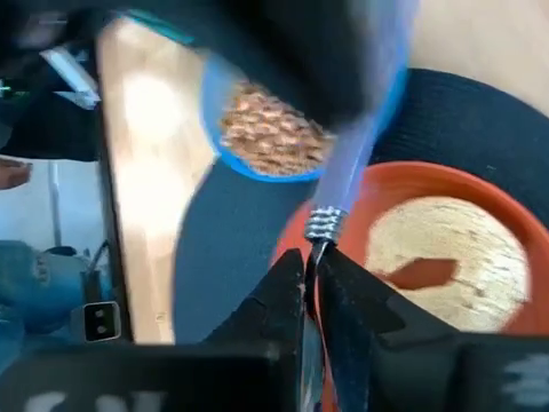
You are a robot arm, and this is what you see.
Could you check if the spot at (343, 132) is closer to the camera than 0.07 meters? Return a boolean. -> False
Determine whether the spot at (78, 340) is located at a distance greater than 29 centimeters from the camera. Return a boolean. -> True
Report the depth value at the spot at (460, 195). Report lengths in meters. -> It's about 0.242 meters away.
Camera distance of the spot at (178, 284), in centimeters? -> 40.3 centimeters, roughly.
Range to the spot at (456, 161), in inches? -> Close to 10.4 inches.
